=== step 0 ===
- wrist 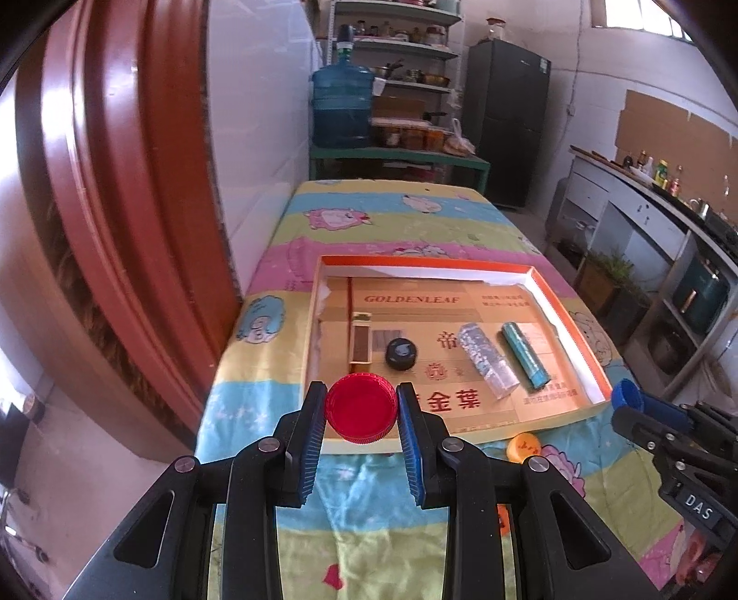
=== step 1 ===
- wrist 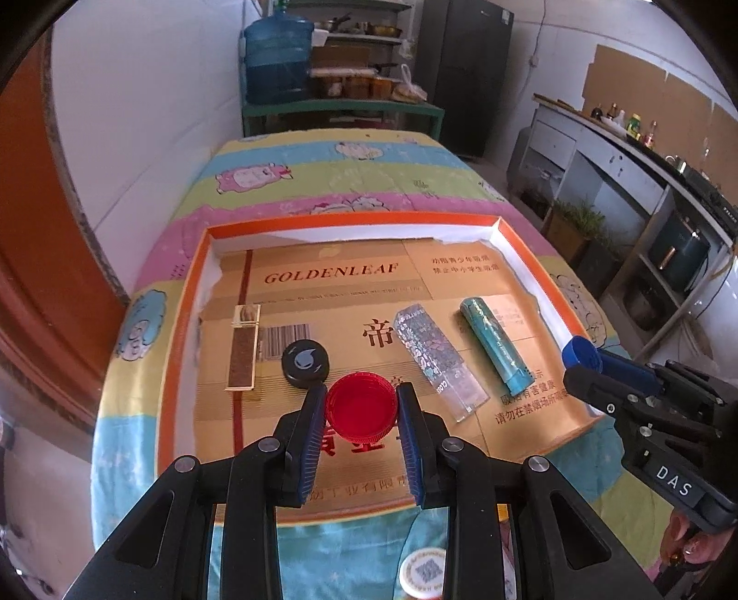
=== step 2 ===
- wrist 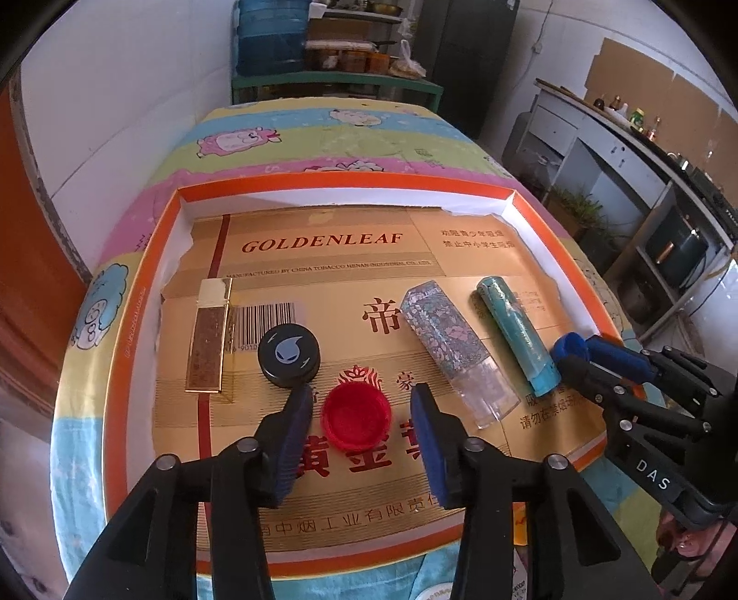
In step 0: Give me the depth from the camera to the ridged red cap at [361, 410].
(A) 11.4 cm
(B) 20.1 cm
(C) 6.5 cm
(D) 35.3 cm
(A)
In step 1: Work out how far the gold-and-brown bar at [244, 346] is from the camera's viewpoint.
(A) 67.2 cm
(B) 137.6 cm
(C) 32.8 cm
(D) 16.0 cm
(D)
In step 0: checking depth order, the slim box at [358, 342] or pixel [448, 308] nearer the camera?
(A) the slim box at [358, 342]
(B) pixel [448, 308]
(A)
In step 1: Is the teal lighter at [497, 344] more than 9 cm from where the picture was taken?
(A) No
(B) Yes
(B)
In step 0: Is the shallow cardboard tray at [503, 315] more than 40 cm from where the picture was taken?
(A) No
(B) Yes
(A)
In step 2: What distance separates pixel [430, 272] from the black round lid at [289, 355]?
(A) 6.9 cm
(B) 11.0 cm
(B)
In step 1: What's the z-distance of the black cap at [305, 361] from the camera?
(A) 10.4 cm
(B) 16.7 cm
(B)
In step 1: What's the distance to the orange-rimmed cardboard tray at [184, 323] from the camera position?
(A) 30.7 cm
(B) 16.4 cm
(B)
